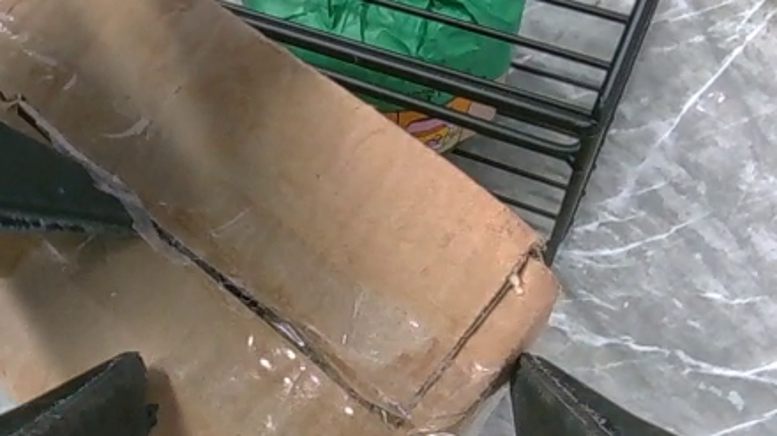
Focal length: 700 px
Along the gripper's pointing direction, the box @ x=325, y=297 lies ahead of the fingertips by 1.0 cm.
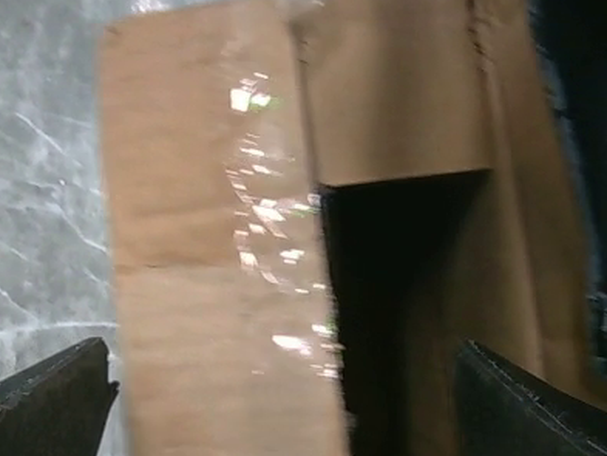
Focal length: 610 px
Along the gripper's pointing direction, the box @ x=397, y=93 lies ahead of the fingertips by 4.9 cm.
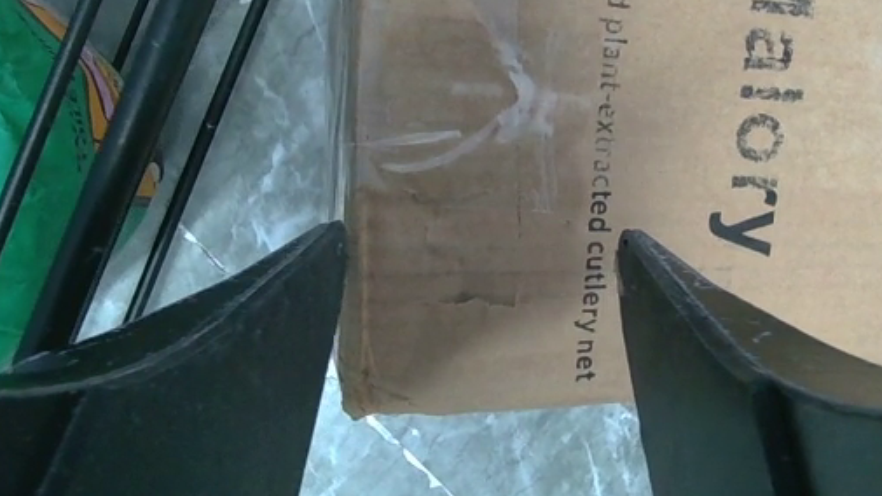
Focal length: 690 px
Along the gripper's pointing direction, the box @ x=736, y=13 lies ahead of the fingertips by 6.4 cm.
